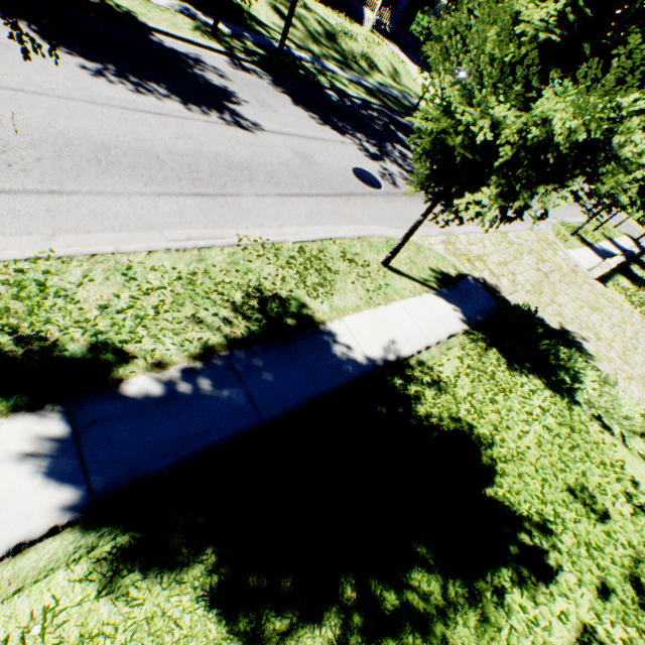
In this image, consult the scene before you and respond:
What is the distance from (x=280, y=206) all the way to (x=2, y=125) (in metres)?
4.66

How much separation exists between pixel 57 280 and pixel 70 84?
523cm

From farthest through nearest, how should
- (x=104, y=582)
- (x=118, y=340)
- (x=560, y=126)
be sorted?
(x=560, y=126) → (x=118, y=340) → (x=104, y=582)

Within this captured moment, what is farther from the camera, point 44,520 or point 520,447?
point 520,447

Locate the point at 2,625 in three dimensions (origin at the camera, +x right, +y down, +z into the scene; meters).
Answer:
(-2.34, 2.21, 2.35)

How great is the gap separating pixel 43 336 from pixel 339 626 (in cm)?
418

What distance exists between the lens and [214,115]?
8297 mm

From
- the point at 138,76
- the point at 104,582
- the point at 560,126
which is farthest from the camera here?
the point at 138,76

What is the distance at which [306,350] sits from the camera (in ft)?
16.5

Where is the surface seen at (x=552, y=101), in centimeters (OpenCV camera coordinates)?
(277, -266, 388)

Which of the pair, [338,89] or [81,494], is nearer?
[81,494]

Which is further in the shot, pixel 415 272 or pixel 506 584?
pixel 415 272

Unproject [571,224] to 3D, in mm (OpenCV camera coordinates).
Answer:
(15831, -6237, 20469)

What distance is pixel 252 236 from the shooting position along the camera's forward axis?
6.22m

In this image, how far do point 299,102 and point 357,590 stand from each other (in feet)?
44.9

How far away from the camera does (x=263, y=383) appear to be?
4.37 meters

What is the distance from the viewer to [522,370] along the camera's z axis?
744cm

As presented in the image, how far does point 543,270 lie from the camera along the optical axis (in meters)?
12.7

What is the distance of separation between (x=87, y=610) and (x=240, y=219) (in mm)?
5759

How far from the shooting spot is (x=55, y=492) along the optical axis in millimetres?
2854

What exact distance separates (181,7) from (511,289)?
1528 cm

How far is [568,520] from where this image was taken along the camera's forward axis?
5004 mm

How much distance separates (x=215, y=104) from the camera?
28.5 ft
